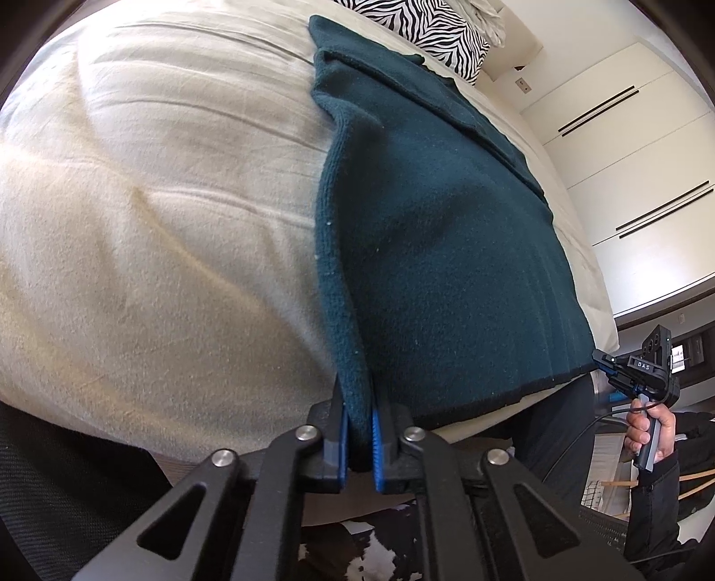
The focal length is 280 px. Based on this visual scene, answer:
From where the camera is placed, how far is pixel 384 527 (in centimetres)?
19.0

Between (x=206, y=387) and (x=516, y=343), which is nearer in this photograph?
(x=206, y=387)

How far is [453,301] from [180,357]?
147mm

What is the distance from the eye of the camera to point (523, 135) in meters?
0.692

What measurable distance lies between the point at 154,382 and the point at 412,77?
0.414 meters

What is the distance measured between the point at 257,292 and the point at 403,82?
0.324 meters

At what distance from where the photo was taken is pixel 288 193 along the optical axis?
125 millimetres

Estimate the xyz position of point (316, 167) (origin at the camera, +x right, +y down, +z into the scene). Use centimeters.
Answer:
(-2.3, -8.0, 14.1)

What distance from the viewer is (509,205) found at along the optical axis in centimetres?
27.9

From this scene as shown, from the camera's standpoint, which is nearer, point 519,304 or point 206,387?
point 206,387

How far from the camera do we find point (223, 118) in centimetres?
11.3

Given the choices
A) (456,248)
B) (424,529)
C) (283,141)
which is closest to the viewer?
(424,529)

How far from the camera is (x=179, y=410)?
0.073 metres

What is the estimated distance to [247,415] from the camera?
0.086 meters

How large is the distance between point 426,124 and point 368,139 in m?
0.134

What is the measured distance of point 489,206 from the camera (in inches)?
9.29

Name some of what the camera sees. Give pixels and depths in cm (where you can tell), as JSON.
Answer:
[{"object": "cream-sheeted bed", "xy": [156, 223], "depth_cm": 8.3}, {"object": "zebra-print pillow", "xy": [438, 40]}]

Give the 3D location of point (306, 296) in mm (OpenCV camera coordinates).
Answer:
(-21, -5, 113)
